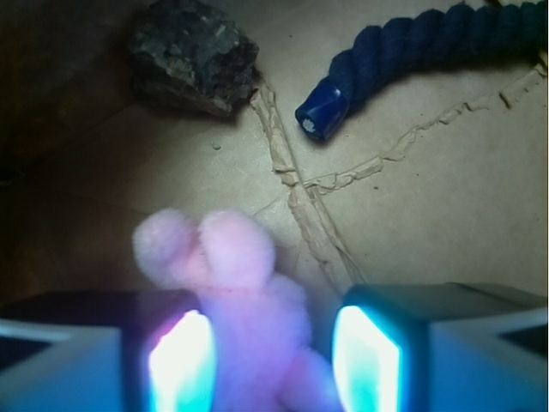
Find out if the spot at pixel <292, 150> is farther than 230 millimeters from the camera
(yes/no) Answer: No.
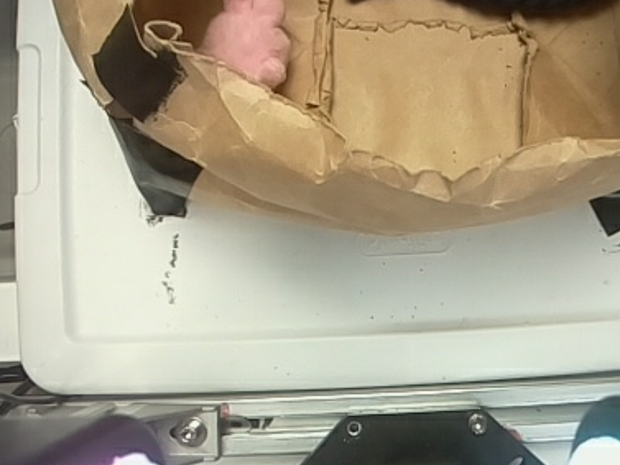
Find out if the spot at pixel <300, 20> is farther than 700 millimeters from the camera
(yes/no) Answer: No.
